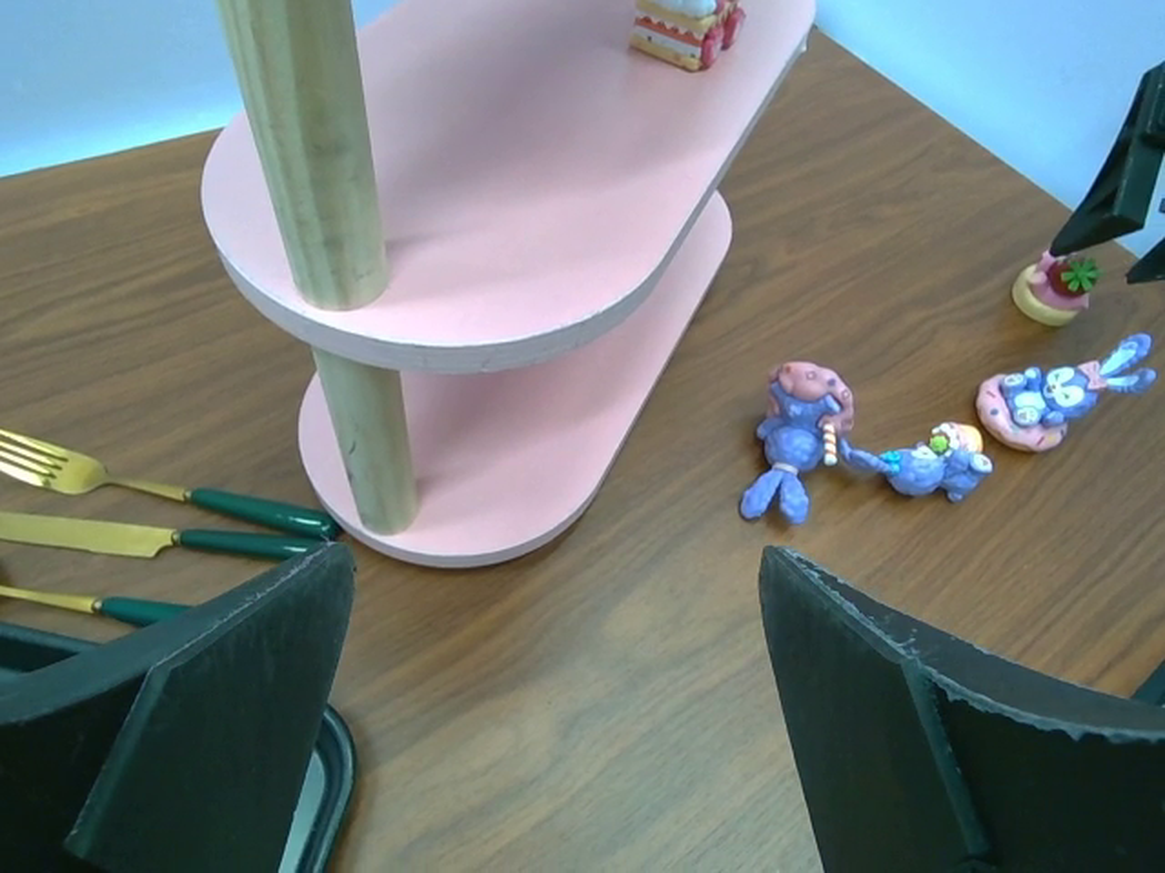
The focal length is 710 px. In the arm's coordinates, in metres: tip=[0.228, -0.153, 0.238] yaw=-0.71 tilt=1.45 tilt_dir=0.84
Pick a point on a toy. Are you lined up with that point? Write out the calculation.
Toy: at (810, 401)
Going straight down, the gripper lands at: (523, 766)
Offset right in the picture ≈ 0.159 m
Offset up in the picture ≈ 0.192 m
Picture right, in the arm's axes = (cos(yaw), sin(yaw)) = (cos(-0.71), sin(-0.71)) = (0.758, -0.652)
Picture up, in the arm's axes = (-sin(yaw), cos(yaw)) = (0.652, 0.758)
Move = offset right × picture right + offset up × picture up = 0.159 × (0.758, -0.652) + 0.192 × (0.652, 0.758) = (0.246, 0.042) m
Target = tip + move = (0.228, -0.153) + (0.246, 0.042) = (0.474, -0.111) m
Distance to move = √(0.246² + 0.042²) = 0.250 m
Lined up (within 0.02 m)? 0.250 ≥ 0.02, so no
